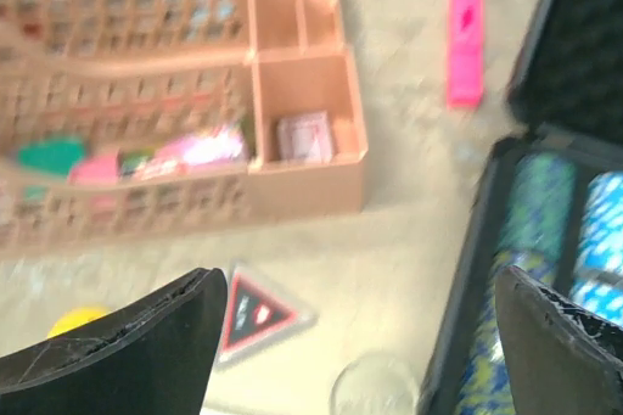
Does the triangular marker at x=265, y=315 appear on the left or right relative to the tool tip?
left
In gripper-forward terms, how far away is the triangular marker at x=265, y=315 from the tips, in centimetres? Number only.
9.3
